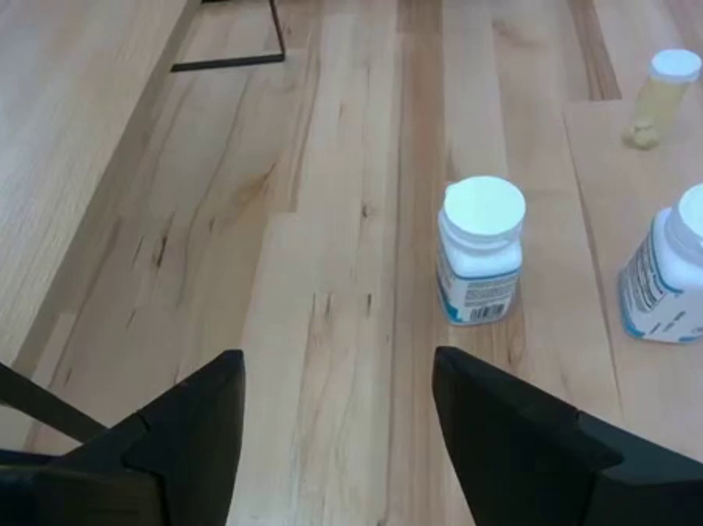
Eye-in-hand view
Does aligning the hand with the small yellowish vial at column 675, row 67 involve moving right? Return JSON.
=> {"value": true}
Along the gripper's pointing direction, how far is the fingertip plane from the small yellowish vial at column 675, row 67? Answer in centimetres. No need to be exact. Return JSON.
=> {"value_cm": 23}
